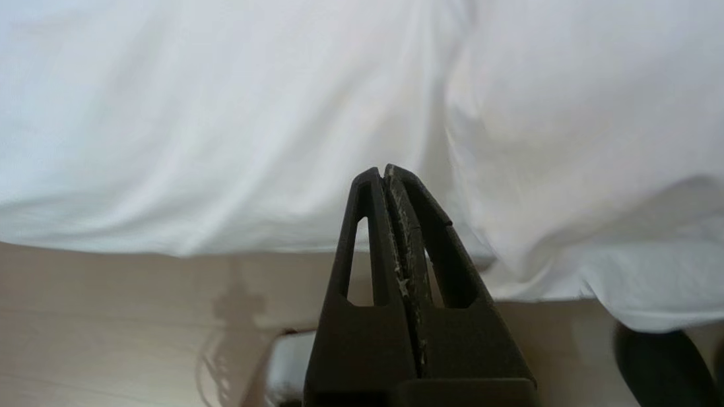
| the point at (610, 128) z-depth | 17.7 cm |
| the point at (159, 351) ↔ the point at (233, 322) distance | 26.9 cm |
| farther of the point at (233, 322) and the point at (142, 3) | the point at (233, 322) |
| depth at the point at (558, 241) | 21.2 cm |
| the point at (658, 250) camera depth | 26.3 cm |
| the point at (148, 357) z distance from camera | 116.7 cm |
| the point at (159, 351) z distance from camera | 115.2 cm |
